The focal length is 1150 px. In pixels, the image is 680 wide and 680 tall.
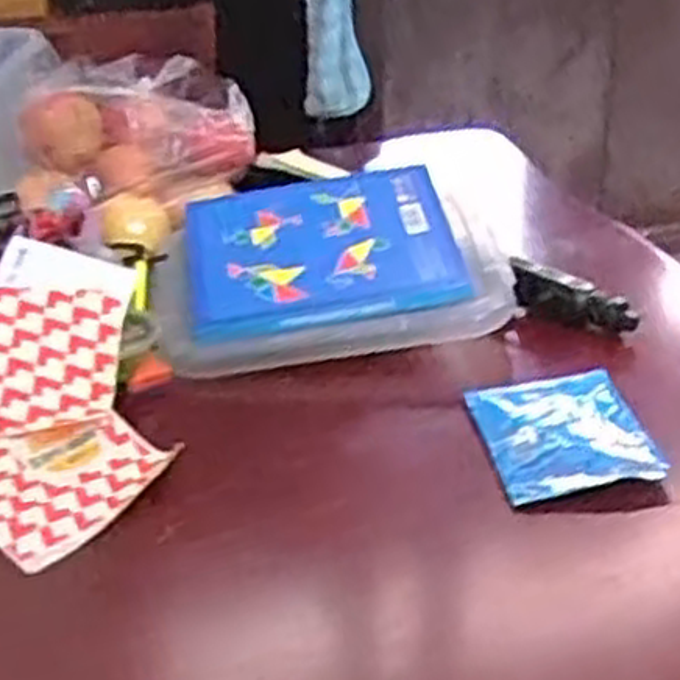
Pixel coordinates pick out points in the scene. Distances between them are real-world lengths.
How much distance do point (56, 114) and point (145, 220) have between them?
125mm

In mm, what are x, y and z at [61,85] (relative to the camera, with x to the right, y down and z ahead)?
(-250, -230, 1031)

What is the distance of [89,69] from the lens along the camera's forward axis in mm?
1069

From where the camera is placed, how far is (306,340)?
0.914 metres

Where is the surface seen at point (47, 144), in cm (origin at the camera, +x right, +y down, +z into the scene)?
(-26.3, -17.8, 103.7)

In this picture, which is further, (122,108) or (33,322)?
(122,108)

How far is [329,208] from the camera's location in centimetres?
99.6

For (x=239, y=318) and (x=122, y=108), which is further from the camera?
(x=122, y=108)

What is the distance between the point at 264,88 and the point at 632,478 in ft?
3.516

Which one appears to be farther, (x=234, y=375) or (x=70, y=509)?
(x=234, y=375)

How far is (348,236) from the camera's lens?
0.969m

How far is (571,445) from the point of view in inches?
31.15

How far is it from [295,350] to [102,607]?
0.264 m

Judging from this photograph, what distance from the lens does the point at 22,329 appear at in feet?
2.808

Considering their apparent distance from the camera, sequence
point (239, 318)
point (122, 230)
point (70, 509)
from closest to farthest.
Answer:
point (70, 509), point (239, 318), point (122, 230)

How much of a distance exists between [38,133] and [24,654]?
1.645ft

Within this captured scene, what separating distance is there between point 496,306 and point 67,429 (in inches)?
13.83

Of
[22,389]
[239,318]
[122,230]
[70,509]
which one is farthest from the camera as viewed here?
[122,230]

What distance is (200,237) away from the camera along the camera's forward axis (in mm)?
992

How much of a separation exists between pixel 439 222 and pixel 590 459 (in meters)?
0.280

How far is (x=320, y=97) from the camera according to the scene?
5.499 feet

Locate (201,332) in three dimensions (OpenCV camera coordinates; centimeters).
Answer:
(-10.9, -0.7, 91.2)

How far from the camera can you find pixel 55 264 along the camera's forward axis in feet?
2.927
